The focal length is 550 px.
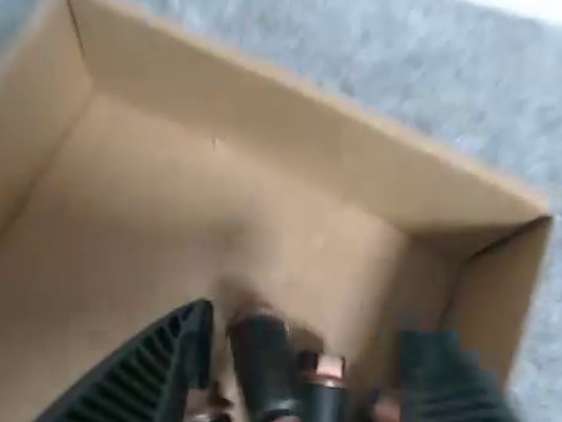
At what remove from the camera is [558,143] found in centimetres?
21.5

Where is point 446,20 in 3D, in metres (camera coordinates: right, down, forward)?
(0.066, -0.077, 0.225)

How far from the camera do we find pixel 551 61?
226mm

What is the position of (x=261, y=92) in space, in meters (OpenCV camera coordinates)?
(-0.005, -0.033, 0.151)

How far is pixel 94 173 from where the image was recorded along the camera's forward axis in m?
0.184

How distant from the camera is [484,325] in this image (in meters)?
0.164

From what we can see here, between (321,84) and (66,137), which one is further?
(321,84)

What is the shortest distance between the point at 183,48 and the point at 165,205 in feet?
0.188

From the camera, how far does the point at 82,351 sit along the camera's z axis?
167 mm

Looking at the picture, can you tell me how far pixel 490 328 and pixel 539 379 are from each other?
0.044m

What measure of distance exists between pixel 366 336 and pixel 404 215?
0.042 metres

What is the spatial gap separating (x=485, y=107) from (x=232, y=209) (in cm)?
10.7

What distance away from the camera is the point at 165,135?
19.1cm

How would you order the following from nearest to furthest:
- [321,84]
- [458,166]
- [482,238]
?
[458,166]
[482,238]
[321,84]

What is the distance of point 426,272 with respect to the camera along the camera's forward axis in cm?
19.1

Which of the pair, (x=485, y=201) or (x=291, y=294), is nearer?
(x=485, y=201)

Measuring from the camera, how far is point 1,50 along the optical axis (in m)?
0.195

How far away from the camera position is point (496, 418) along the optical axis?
0.089 meters

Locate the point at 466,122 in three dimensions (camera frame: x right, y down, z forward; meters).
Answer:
(0.070, -0.034, 0.212)

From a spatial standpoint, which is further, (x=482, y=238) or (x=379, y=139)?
(x=482, y=238)

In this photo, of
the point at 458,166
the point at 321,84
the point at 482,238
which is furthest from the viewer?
the point at 321,84

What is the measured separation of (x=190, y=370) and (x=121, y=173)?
0.092 metres
